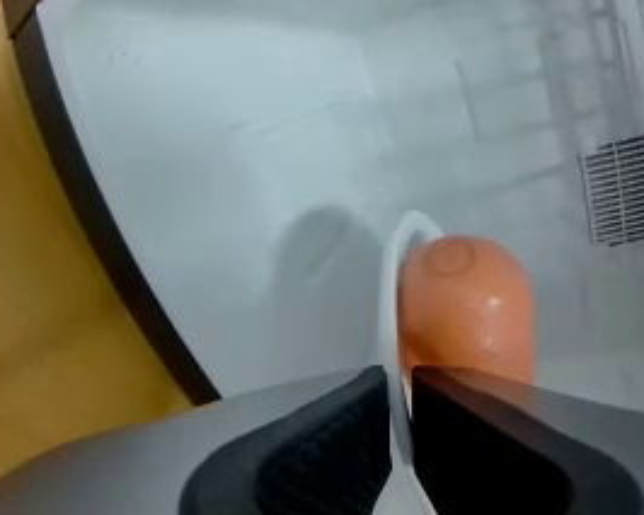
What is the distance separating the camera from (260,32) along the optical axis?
14.0 cm

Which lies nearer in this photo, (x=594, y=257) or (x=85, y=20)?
(x=85, y=20)

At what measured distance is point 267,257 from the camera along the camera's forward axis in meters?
0.146

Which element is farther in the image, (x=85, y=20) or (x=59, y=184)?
(x=59, y=184)

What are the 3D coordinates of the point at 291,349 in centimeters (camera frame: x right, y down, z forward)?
(-1.3, 3.8, 15.2)

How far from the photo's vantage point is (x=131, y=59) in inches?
3.75

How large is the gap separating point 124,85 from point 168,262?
0.179 ft

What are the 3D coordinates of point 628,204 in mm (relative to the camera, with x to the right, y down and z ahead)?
(235, -33, 219)

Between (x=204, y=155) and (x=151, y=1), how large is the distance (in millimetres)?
52

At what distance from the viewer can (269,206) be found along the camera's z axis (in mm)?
148

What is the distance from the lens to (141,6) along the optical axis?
89 mm

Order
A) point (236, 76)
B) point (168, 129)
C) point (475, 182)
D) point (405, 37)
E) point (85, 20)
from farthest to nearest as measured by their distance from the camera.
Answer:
point (475, 182), point (405, 37), point (236, 76), point (168, 129), point (85, 20)

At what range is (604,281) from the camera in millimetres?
258

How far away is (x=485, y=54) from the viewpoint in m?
0.207

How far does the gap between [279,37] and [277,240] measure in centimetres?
9.4

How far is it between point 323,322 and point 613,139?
0.779 feet

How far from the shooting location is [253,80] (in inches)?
5.49

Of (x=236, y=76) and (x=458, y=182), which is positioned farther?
(x=458, y=182)

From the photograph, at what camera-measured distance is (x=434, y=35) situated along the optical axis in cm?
21.3

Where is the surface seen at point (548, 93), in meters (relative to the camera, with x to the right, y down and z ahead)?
(0.155, -0.112, 0.204)

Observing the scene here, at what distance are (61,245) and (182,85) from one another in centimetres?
7.5

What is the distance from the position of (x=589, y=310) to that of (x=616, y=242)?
0.233 ft

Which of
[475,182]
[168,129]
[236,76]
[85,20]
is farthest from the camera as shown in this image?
[475,182]
